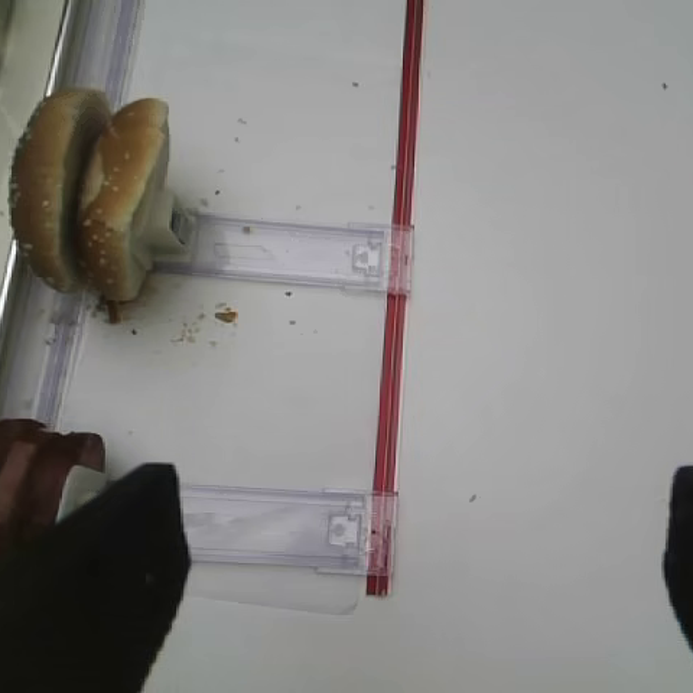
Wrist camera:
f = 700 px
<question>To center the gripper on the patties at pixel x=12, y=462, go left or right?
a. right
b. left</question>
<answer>b.</answer>
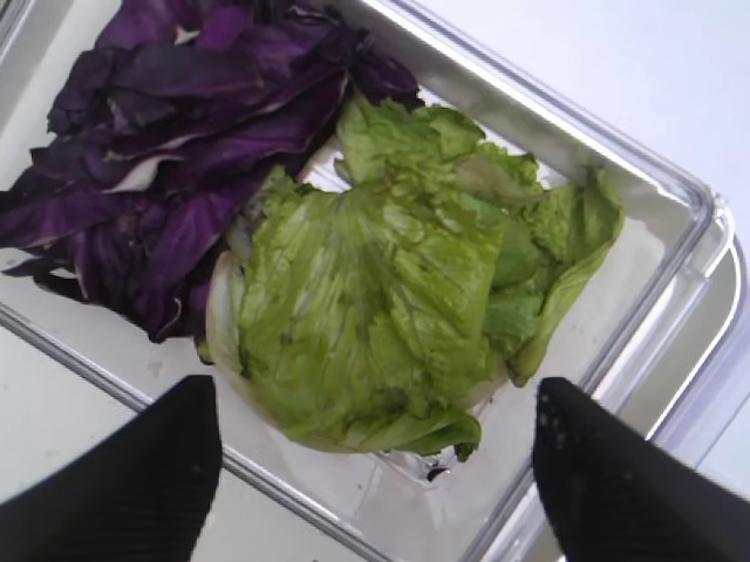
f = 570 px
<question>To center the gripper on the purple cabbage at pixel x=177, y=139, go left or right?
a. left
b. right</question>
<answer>a.</answer>
